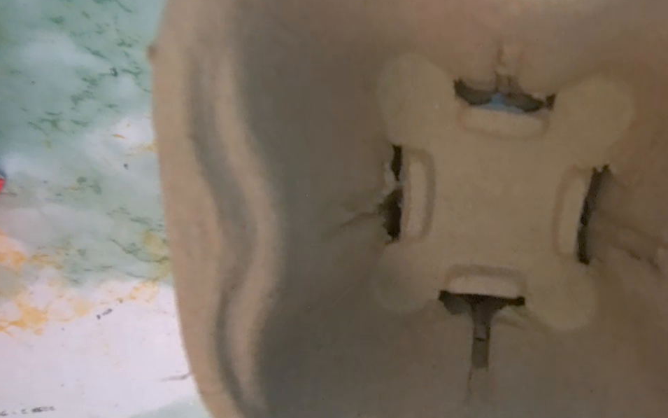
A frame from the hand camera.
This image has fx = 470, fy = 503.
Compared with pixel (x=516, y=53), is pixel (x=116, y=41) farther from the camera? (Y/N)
Y.
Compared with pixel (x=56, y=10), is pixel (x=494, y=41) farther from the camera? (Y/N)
N.
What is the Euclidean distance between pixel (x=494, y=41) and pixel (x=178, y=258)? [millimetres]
62 millimeters.
